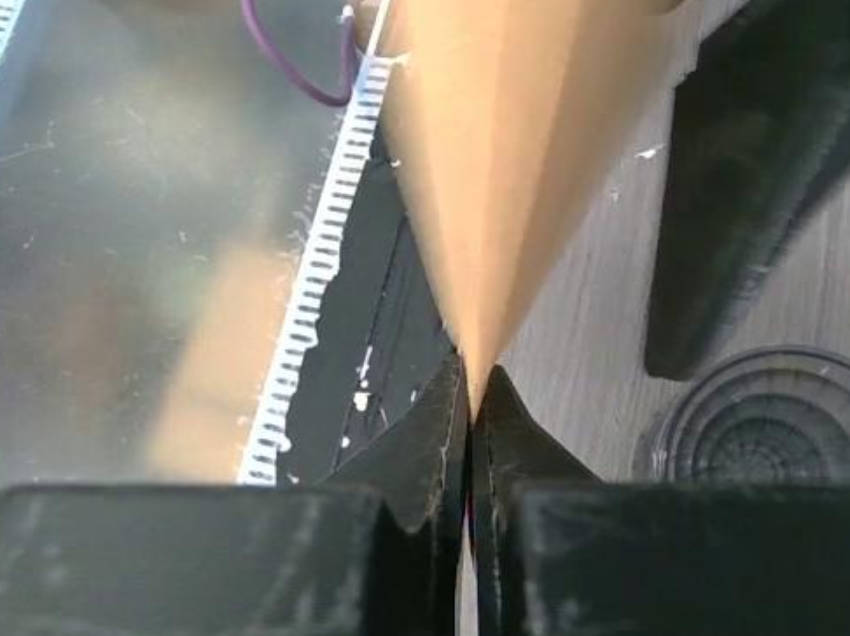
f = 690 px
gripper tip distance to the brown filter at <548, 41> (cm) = 7.5
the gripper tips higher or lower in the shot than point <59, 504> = higher
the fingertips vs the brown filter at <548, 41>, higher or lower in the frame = lower
